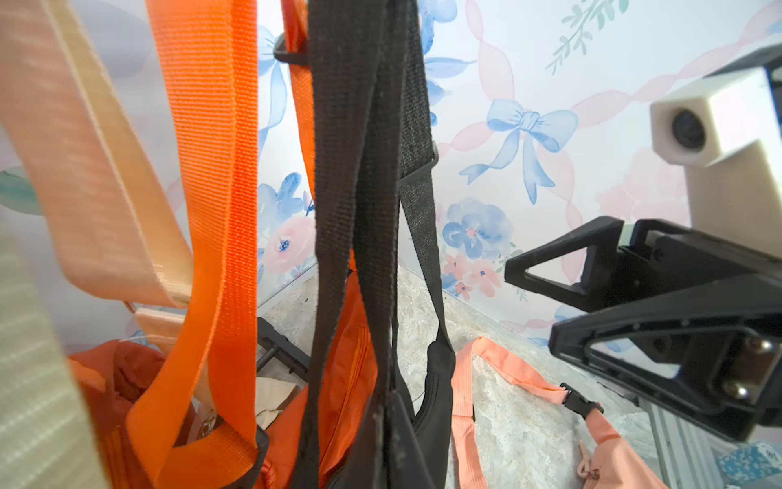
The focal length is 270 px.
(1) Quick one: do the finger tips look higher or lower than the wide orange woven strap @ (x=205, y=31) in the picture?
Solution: lower
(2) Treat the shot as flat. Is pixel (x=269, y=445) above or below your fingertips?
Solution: below
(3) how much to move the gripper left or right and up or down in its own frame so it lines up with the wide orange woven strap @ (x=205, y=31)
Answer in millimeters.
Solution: left by 57, up by 107
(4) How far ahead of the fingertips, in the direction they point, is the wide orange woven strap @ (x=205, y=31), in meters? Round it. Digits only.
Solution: 0.04
